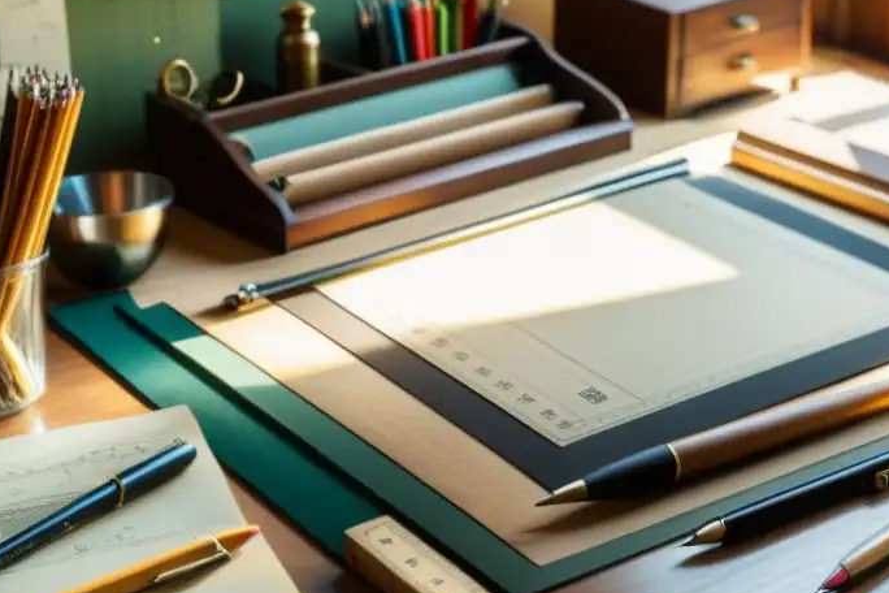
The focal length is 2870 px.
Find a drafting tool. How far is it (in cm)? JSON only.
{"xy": [454, 236], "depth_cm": 150.3}
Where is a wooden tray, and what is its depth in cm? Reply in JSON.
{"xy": [290, 229], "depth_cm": 148.8}
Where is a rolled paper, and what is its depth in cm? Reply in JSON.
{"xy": [432, 152], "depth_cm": 156.4}
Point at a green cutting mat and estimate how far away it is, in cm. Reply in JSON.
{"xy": [364, 477], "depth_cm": 127.9}
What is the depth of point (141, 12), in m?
1.562
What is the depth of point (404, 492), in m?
1.269
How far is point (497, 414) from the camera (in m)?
1.329
